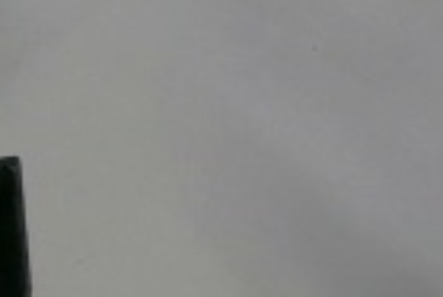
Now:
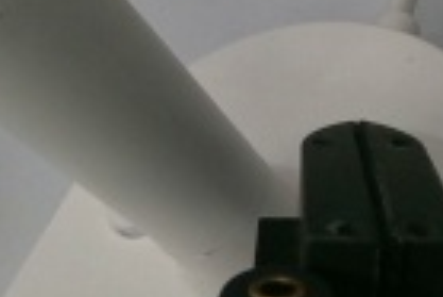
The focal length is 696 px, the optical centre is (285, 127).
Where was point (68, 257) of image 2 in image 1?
out of view
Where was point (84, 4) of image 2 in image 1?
out of view
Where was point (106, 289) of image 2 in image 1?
out of view
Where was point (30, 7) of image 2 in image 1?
out of view
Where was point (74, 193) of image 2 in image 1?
out of view
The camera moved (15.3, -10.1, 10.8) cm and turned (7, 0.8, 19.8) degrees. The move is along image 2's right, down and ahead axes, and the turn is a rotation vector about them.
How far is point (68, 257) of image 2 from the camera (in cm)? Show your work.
Match in image 1: out of view, so can't triangulate
Depth by eye ≈ 14.3 cm
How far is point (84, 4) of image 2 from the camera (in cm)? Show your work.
Match in image 1: out of view, so can't triangulate
Depth by eye ≈ 7.5 cm
